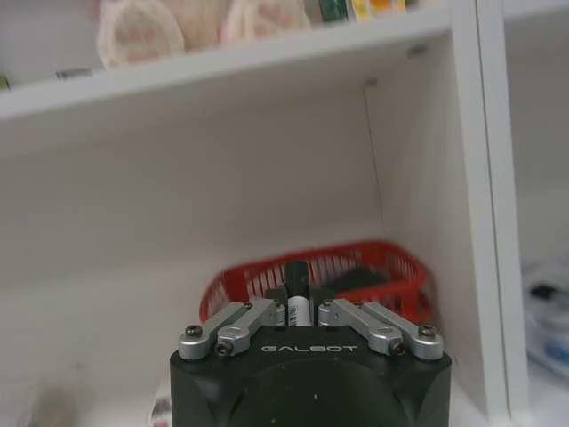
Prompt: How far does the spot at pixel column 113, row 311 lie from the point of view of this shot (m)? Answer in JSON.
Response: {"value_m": 0.520}

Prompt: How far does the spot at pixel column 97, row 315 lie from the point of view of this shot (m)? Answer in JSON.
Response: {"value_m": 0.520}

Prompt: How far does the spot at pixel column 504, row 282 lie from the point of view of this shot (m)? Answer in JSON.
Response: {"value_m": 0.282}

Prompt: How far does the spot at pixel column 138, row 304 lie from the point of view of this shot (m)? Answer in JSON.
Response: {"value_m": 0.520}

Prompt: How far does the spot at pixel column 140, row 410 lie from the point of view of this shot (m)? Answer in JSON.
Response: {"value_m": 0.409}

